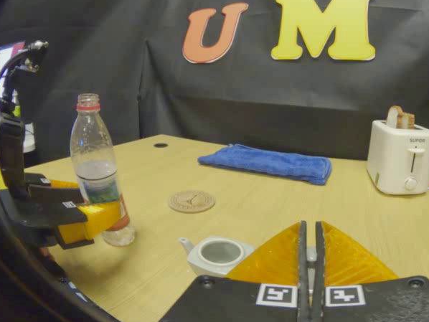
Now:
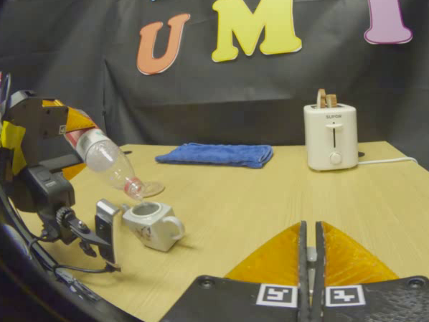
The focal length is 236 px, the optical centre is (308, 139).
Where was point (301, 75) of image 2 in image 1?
[371, 87]
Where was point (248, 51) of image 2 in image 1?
[314, 52]
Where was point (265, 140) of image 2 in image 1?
[321, 151]
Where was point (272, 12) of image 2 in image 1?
[344, 14]
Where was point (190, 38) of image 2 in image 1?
[247, 30]
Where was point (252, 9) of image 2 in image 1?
[322, 8]
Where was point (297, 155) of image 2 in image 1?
[356, 171]
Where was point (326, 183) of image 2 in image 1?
[396, 208]
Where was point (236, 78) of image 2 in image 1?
[297, 80]
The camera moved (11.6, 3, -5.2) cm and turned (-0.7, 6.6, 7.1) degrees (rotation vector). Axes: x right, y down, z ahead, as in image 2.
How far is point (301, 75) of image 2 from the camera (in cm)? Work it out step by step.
Match in image 1: (371, 87)
Lens distortion: too large to triangulate
Depth by eye ≈ 79.8 cm
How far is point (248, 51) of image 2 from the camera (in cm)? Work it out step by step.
Match in image 1: (314, 52)
Lens distortion: too large to triangulate
Depth by eye ≈ 82.6 cm
